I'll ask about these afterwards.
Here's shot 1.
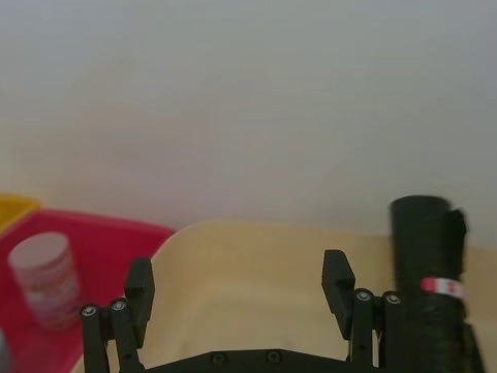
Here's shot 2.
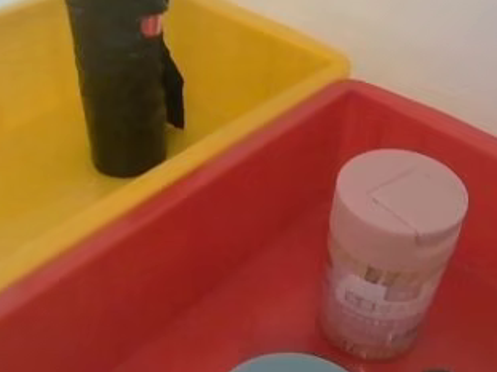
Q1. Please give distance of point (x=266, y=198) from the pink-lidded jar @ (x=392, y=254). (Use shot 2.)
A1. That's roughly 0.086 m.

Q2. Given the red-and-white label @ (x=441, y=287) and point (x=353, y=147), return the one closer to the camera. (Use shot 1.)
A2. The red-and-white label @ (x=441, y=287) sits closer.

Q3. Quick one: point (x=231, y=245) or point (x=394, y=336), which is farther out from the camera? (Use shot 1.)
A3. point (x=231, y=245)

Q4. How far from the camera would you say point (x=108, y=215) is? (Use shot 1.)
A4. Maybe 0.523 m.

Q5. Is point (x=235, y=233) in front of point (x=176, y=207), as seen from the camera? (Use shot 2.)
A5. no

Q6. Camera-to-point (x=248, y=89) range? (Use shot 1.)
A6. 0.391 m from the camera.

